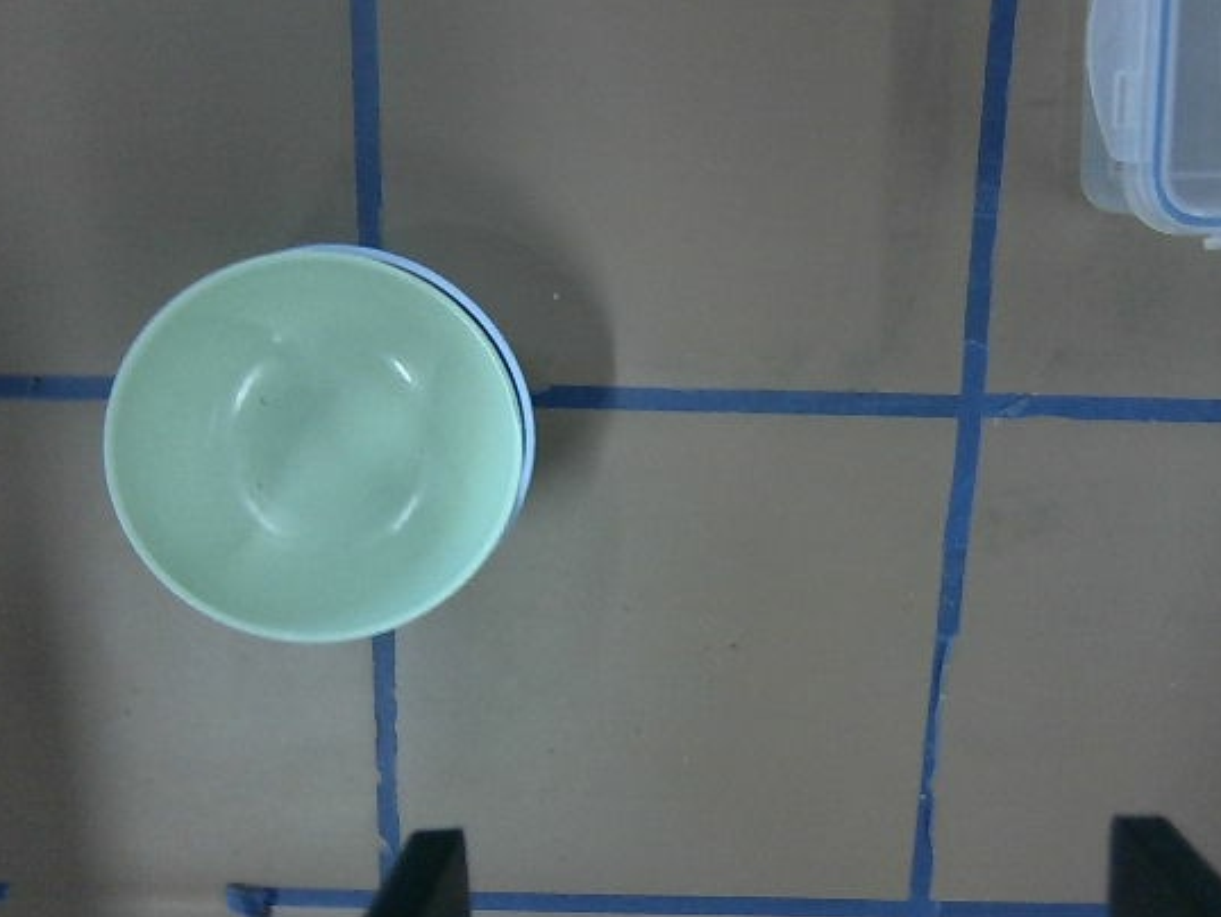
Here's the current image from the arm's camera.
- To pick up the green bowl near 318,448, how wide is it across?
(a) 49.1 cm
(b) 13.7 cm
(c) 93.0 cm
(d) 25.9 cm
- b
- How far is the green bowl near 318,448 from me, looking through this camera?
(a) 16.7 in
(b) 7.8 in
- a
